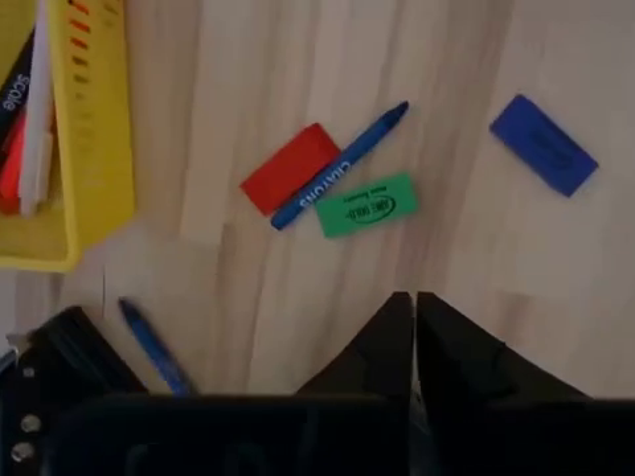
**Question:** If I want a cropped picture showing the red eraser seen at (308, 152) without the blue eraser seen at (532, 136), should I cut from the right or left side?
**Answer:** Right.

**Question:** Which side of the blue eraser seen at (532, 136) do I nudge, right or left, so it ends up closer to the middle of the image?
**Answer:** Right.

